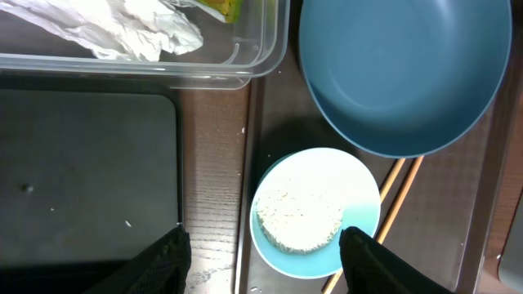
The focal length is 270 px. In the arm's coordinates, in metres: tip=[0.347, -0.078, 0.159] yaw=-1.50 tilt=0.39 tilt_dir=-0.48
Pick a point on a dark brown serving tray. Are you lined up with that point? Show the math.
Dark brown serving tray: at (438, 233)
Spot straight below the gripper: (226, 160)
Gap right in the image ≈ 0.253 m
Gap up in the image ≈ -0.097 m
Image right, in the arm's axes = (cos(yaw), sin(yaw)) = (cos(-1.50), sin(-1.50)) = (0.071, -0.997)
Image up, in the arm's axes = (-sin(yaw), cos(yaw)) = (0.997, 0.071)
Move = gap right · image right + gap up · image up = 0.253 · (0.071, -0.997) + (-0.097) · (0.997, 0.071) = (-0.079, -0.259) m
Goal = tip + move = (0.347, -0.078) + (-0.079, -0.259) = (0.268, -0.337) m
Distance to move = √((-0.079)² + (-0.259)²) = 0.271 m
Lined up (within 0.02 m)? 0.271 ≥ 0.02, so no
